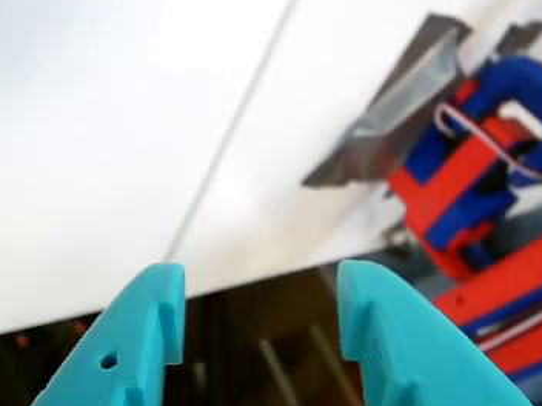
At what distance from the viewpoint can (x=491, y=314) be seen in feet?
0.924

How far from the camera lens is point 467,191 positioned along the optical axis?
290mm

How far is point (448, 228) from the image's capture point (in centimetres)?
30.1

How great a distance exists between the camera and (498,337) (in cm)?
27.6

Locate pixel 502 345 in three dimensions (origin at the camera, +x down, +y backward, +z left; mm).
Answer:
(65, -275, -106)

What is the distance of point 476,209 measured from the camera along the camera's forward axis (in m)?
0.294

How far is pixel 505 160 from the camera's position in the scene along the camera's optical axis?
27.0cm

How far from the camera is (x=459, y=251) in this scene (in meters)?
0.320

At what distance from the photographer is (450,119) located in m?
0.296

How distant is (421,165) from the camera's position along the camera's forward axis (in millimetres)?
316
